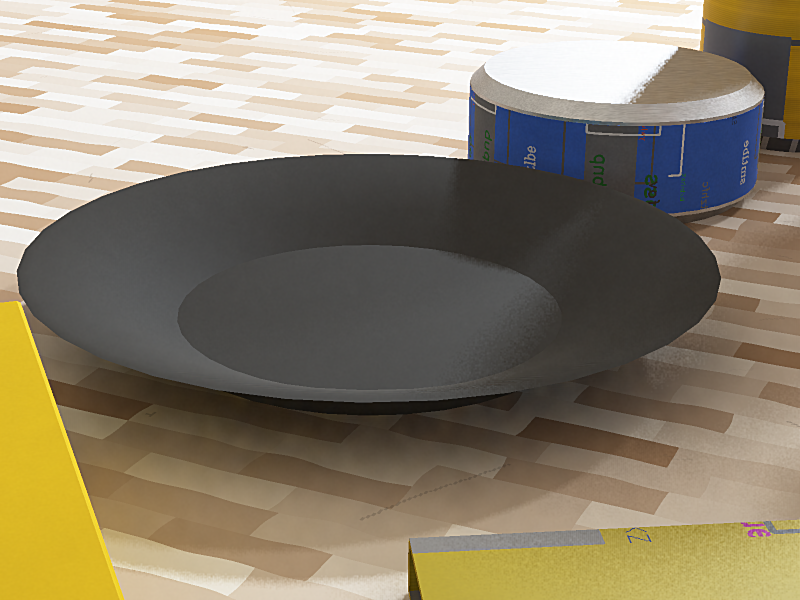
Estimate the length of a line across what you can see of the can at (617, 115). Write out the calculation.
Actual span ~ 8.5 cm
Edges: (472, 74), (758, 156)
Span in pixels = sqrt((758 - 472)**2 + (156 - 74)**2) = 298 px
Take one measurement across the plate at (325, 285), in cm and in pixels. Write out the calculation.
Actual span ~ 15.3 cm
Edges: (18, 285), (719, 285)
Span in pixels = 719 - 18 = 701 px
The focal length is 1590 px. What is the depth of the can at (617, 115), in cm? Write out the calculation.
Depth = focal length * actual span / span in pixels = 1590 * 8.5 / 298 = 45.4 cm
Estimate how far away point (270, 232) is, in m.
0.411
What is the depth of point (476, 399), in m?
0.330
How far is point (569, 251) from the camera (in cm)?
39.4
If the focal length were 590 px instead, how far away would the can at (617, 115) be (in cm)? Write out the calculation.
Depth = focal length * actual span / span in pixels = 590 * 8.5 / 298 = 16.8 cm
